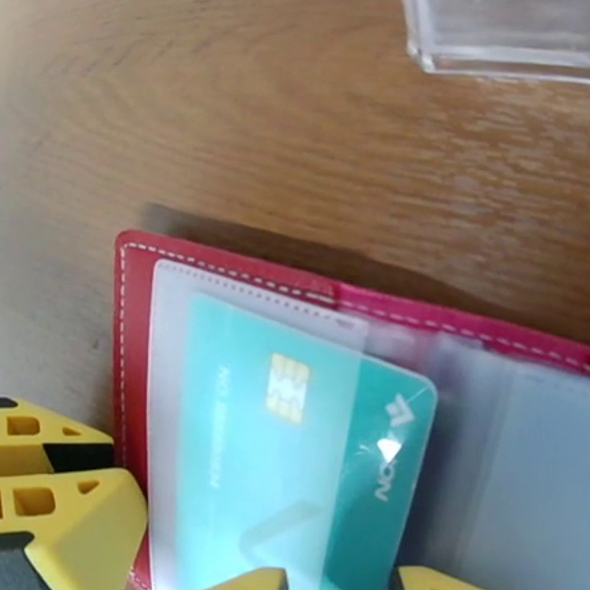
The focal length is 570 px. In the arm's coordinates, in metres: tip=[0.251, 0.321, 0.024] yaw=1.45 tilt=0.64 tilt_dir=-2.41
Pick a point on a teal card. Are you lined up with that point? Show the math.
Teal card: at (288, 453)
Where the gripper would land, going straight down: (381, 565)
Offset right in the image ≈ -0.020 m
Offset up in the image ≈ 0.019 m
Image right, in the arm's axes = (cos(yaw), sin(yaw)) = (cos(1.45), sin(1.45)) = (0.121, 0.993)
Image up, in the arm's axes = (-sin(yaw), cos(yaw)) = (-0.993, 0.121)
Move = offset right × image right + offset up × image up = -0.020 × (0.121, 0.993) + 0.019 × (-0.993, 0.121) = (-0.021, -0.018) m
Target = tip + move = (0.251, 0.321) + (-0.021, -0.018) = (0.230, 0.303) m
Distance to move = √((-0.021)² + (-0.018)²) = 0.028 m
Lined up (within 0.02 m)? 0.028 ≥ 0.02, so no
